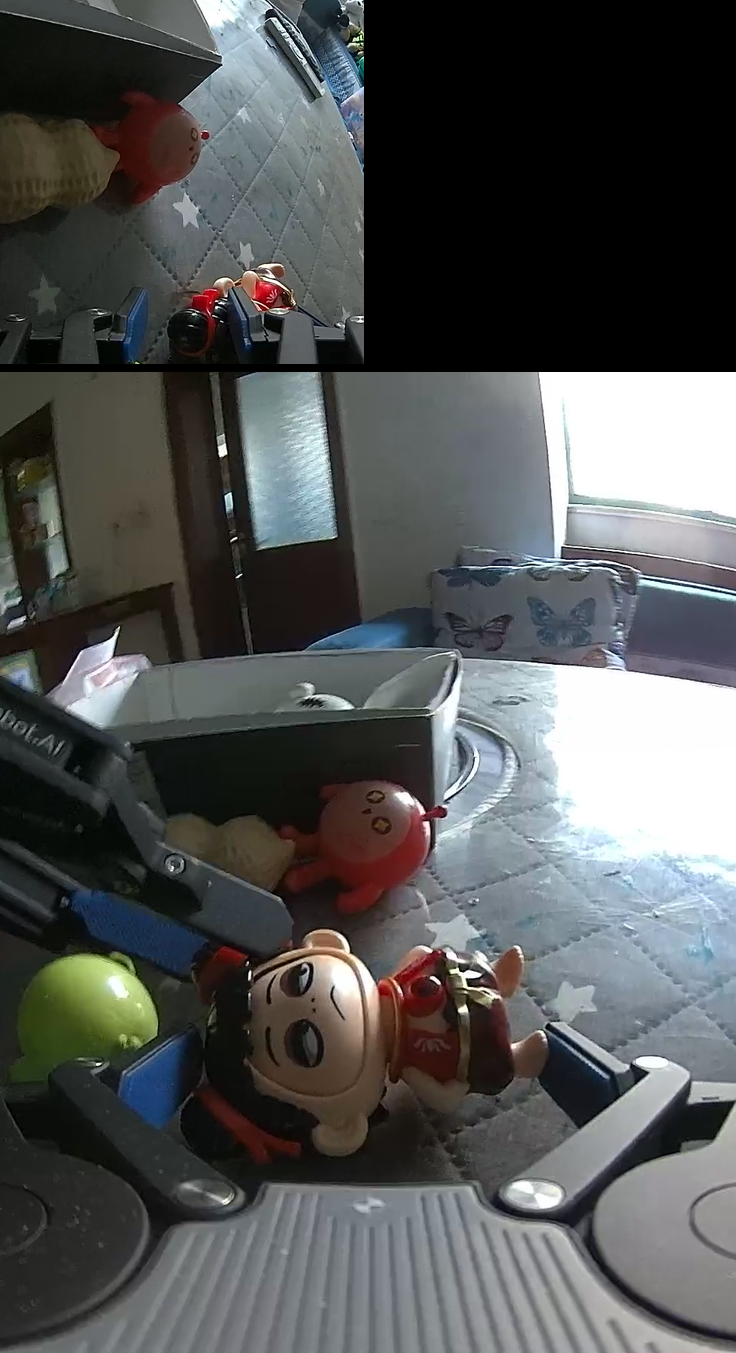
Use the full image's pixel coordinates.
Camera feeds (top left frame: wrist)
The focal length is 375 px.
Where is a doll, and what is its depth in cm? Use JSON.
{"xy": [210, 325], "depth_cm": 15.2}
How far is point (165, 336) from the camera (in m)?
0.20
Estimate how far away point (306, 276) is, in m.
0.33
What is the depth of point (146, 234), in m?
0.21
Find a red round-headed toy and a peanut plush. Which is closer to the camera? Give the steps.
Red round-headed toy: at (159, 149), depth ≈ 19.2 cm
Peanut plush: at (33, 164), depth ≈ 13.7 cm
Compare the depths: 13.7 < 19.2
Answer: peanut plush
